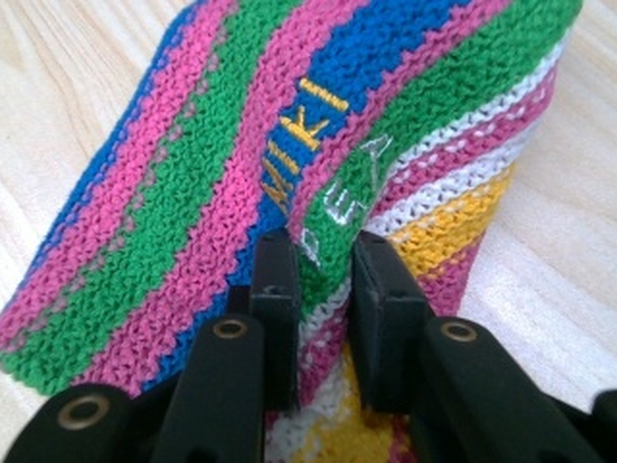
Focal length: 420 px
Say the depth of point <592, 218>. Reply in plain English. Answer: It's roughly 4.9 inches from the lens.
What is the distance between the camera and point <155, 251>? Reply in plain English. Answer: I'd estimate 3.9 inches.
Which is farther away in this picture, point <454, 151> or point <147, 47>? Reply in plain English. Answer: My answer is point <147, 47>.
what's the real distance point <454, 151> to point <153, 382>
Reply in plain English. Answer: Looks like 3.2 inches.
What's the straight distance from point <147, 47> over to point <592, 218>? Reply in plain English. Answer: Estimated: 6.0 inches.
Taking depth into account, what's the distance between point <155, 251> and point <579, 172>? Reply in plain English. Answer: Estimated: 4.8 inches.
Is point <153, 382> nearer than 7 inches to the camera or not? True or false? Answer: True
